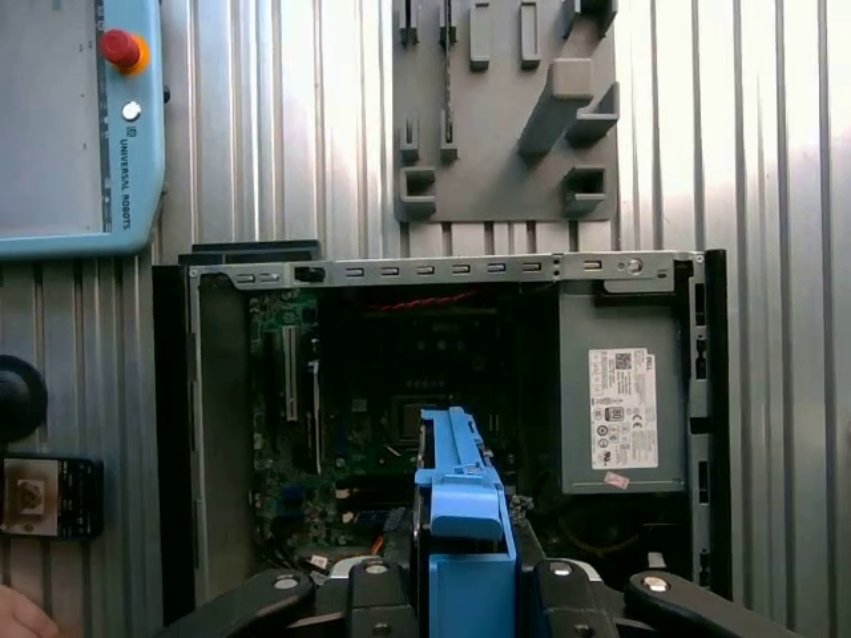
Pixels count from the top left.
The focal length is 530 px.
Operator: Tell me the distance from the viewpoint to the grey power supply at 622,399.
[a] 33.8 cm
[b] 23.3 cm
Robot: [a]
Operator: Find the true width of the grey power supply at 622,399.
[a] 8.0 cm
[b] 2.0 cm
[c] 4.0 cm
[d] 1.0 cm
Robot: [a]
